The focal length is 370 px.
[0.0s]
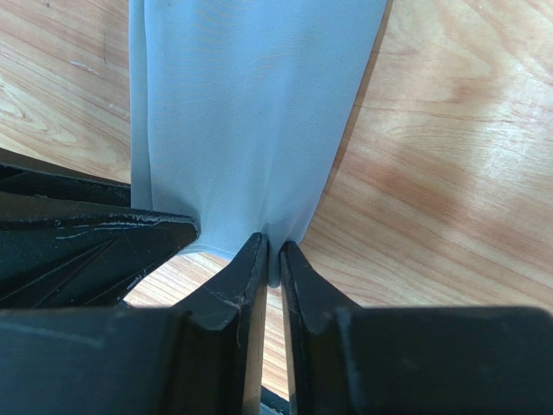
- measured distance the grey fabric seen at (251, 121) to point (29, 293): 9.2 centimetres.
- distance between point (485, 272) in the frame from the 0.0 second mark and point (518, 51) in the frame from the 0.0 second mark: 6.9 centimetres.
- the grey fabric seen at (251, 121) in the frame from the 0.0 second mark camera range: 13.7 centimetres.
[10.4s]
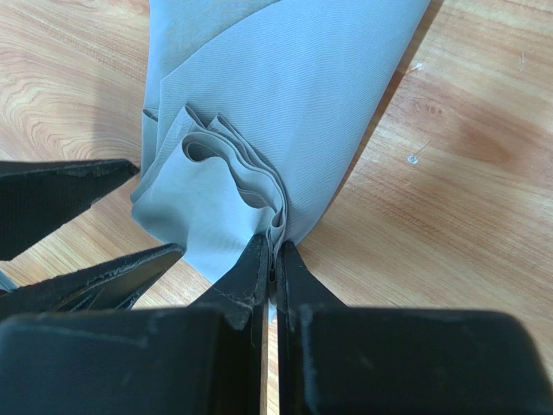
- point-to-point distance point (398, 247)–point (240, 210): 5.8 centimetres.
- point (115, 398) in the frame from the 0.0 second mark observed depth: 3.0 centimetres.
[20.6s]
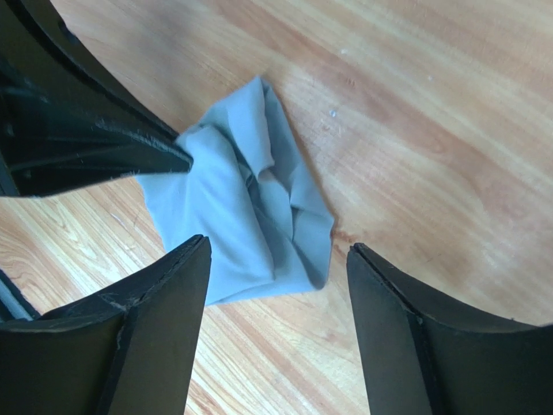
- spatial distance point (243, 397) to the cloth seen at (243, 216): 11.6 centimetres.
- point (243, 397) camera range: 22.1 centimetres.
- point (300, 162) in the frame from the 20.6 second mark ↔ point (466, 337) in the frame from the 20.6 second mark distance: 13.7 centimetres.
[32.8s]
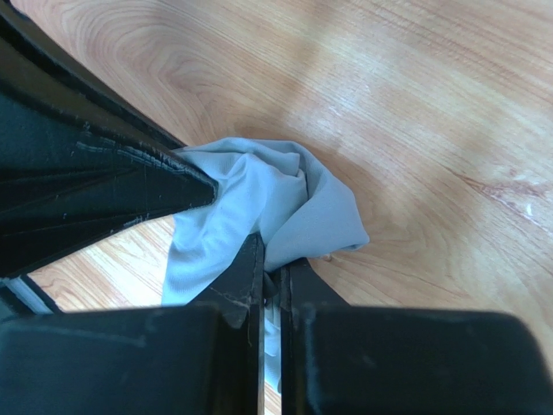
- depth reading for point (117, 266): 20.9 centimetres.
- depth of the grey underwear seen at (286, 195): 12.3 centimetres.
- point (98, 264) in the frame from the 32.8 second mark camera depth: 21.6 centimetres.
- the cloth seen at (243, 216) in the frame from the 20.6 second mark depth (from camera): 18.4 centimetres.
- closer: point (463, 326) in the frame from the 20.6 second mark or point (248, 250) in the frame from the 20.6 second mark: Point (463, 326) in the frame from the 20.6 second mark.
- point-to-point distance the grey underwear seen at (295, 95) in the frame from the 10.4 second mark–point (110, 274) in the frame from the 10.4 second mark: 9.3 centimetres.
